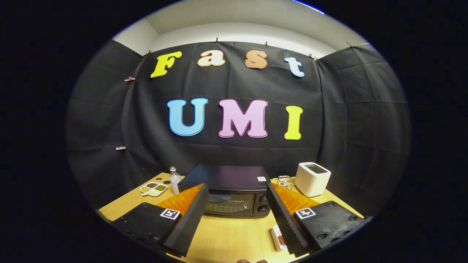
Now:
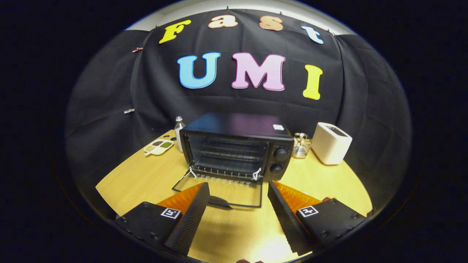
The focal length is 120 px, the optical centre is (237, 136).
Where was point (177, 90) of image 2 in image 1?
[168, 135]
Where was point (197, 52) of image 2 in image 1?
[187, 95]
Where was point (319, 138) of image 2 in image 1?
[301, 177]
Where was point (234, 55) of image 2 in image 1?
[220, 102]
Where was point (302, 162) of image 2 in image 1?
hidden
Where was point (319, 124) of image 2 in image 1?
[299, 164]
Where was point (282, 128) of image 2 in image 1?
[265, 179]
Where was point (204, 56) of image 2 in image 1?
[192, 101]
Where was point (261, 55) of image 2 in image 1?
[245, 101]
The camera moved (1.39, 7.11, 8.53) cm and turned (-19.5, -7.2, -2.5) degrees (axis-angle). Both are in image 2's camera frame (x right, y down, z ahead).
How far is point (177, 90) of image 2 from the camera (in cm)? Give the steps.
In image 1: (168, 135)
Lens distortion: too large to triangulate
Depth ≈ 74.4 cm
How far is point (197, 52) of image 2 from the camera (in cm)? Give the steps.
In image 1: (187, 95)
Lens distortion: too large to triangulate
Depth ≈ 61.1 cm
